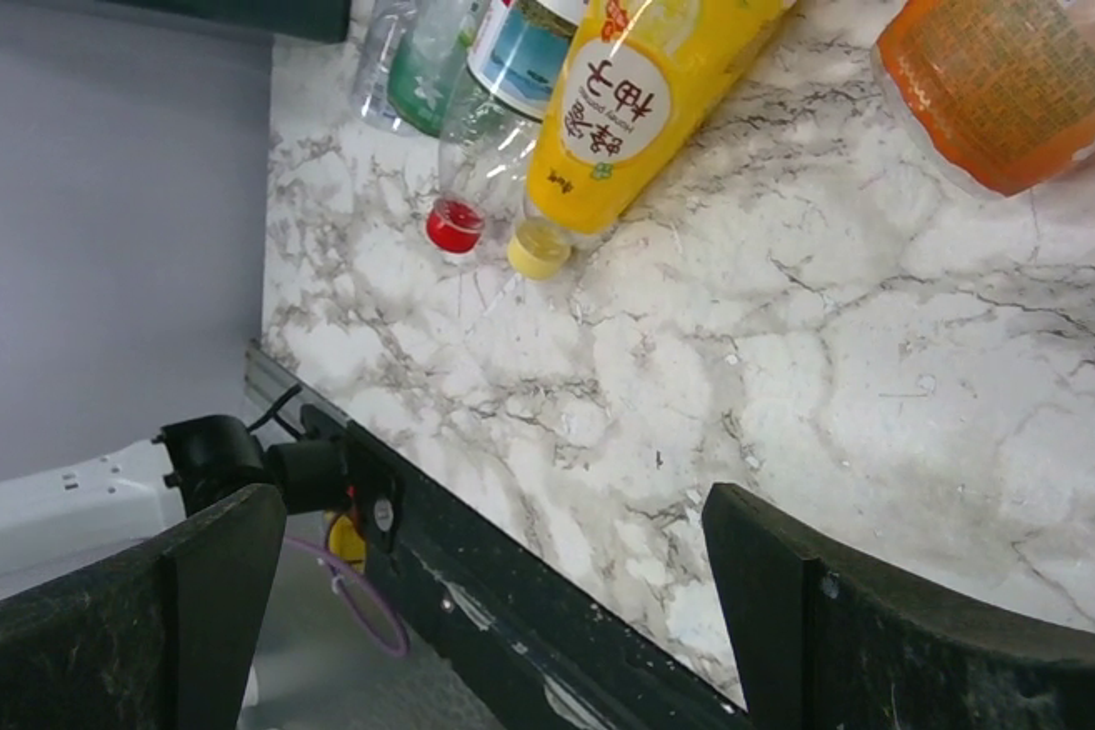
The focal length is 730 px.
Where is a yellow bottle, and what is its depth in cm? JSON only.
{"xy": [660, 57], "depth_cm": 26.9}
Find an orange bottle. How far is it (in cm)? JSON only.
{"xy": [1024, 79], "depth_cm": 17.4}
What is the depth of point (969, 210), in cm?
23.9
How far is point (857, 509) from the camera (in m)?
0.278
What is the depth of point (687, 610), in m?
0.348
